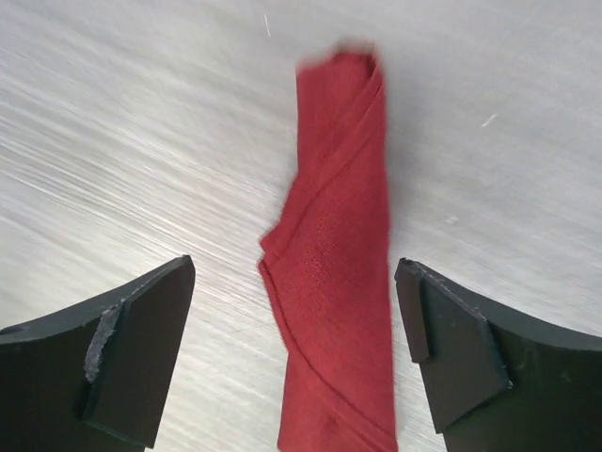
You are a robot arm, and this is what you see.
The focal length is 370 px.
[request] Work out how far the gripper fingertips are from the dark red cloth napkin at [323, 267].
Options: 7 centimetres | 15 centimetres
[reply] 7 centimetres
